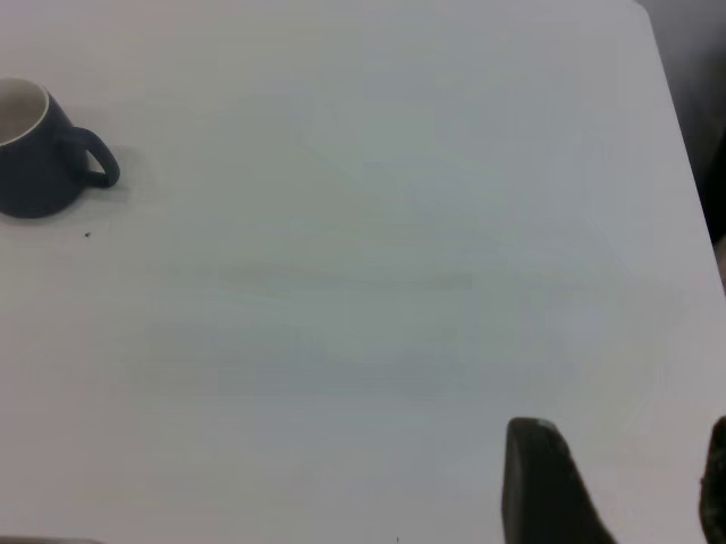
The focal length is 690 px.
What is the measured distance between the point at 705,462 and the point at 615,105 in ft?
1.096

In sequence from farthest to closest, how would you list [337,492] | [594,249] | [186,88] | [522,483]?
[186,88] > [594,249] > [337,492] > [522,483]

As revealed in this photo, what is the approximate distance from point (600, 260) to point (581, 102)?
176mm

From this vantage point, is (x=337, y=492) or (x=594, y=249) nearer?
(x=337, y=492)

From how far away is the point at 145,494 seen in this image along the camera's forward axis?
1.514ft

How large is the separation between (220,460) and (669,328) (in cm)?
34.2

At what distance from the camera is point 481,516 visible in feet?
1.481

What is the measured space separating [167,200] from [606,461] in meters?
0.401

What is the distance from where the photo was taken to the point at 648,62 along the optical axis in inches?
26.49

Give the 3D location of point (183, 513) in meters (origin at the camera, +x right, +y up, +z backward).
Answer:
(-0.113, -0.155, -0.455)

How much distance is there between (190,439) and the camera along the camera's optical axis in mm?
481

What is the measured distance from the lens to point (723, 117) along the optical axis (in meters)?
0.976

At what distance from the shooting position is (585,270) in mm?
549

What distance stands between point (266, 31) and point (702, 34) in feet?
1.789

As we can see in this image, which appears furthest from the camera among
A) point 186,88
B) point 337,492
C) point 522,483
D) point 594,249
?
point 186,88

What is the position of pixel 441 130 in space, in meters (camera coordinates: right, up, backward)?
(0.077, 0.134, -0.630)

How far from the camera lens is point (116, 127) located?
637 mm

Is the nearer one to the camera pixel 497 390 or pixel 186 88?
pixel 497 390

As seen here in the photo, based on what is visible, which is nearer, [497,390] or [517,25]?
[497,390]

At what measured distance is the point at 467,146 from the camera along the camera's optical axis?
0.620 meters

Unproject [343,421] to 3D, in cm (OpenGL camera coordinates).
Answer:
(-1.0, -10.1, -48.6)

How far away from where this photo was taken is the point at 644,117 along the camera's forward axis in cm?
63.6

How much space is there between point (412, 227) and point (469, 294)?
7.7 cm
